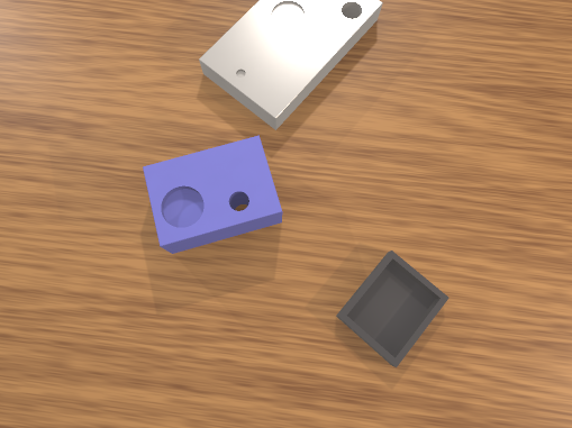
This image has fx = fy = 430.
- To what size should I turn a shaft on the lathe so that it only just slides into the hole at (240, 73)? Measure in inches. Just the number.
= 0.4
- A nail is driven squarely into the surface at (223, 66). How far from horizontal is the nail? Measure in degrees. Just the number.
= 90
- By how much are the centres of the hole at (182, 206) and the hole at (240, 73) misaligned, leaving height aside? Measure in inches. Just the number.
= 6.9
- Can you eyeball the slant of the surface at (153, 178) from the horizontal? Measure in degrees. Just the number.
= 0
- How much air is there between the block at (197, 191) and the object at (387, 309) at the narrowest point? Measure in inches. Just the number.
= 4.3
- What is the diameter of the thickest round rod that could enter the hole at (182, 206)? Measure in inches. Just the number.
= 1.7
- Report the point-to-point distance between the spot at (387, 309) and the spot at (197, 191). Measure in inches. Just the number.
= 9.3
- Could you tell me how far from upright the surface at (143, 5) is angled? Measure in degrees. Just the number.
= 90
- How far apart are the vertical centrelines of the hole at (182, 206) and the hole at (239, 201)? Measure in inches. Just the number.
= 2.3
